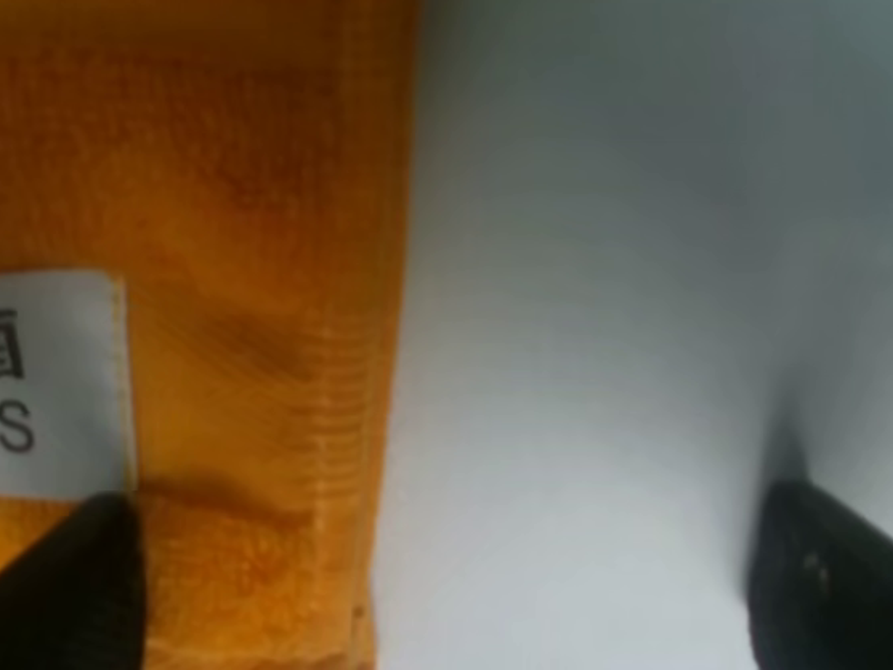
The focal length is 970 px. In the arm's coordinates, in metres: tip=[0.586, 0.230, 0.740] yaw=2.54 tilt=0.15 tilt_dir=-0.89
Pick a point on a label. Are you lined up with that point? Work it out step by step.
Label: pixel (8, 364)
Spot straight below the gripper: (437, 528)
Error right in the picture ≈ -0.046 m
Error up in the picture ≈ 0.027 m
Picture right, in the arm's axes = (cos(yaw), sin(yaw)) = (cos(2.54), sin(2.54)) = (-0.824, 0.566)
Picture up, in the arm's axes = (-sin(yaw), cos(yaw)) = (-0.566, -0.824)
Move = error right × picture right + error up × picture up = -0.046 × (-0.824, 0.566) + 0.027 × (-0.566, -0.824) = (0.023, -0.048) m
Target = tip + move = (0.586, 0.230) + (0.023, -0.048) = (0.609, 0.182) m
Length of the move = √(0.023² + (-0.048)²) = 0.053 m
Lined up (within 0.02 m)? 0.053 ≥ 0.02, so no
